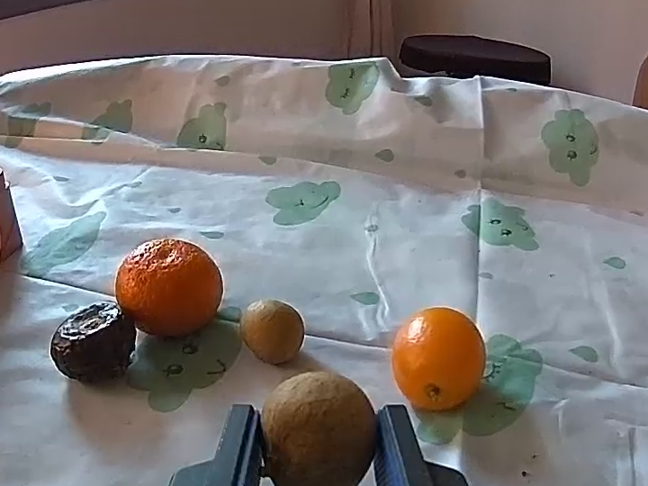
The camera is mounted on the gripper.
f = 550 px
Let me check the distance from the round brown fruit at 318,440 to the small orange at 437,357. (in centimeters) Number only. 9.5
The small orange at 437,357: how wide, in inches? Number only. 1.4
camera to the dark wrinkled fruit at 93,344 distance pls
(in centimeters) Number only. 20.0
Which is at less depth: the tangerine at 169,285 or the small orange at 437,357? small orange
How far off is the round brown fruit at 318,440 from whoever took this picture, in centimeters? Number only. 10.5
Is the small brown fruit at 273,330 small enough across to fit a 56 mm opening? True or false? True
